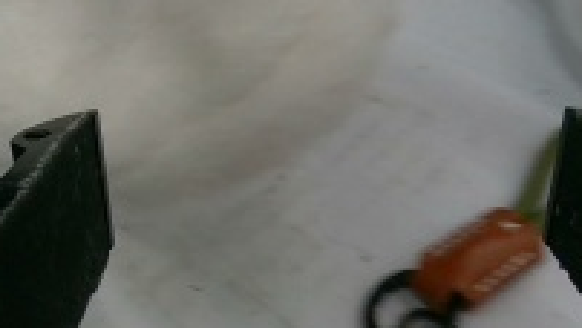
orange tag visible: yes
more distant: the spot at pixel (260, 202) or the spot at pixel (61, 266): the spot at pixel (260, 202)
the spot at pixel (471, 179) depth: 22 cm
